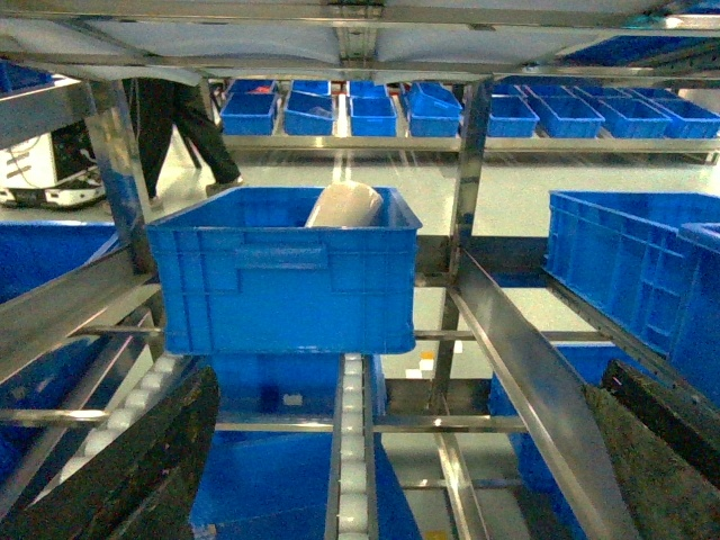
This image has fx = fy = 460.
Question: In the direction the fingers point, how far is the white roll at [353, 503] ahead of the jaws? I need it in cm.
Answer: 15.2

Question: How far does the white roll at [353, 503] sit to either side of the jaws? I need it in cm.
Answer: left by 2.0

